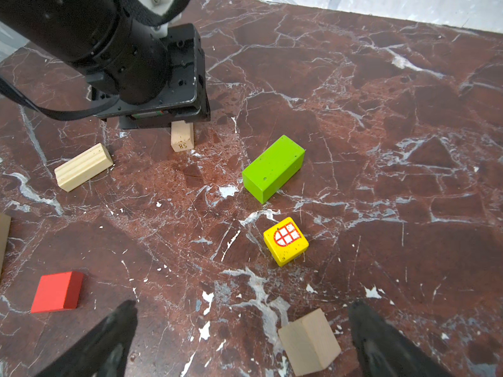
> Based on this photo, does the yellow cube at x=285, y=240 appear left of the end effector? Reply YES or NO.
NO
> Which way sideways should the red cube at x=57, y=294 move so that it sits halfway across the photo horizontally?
Right
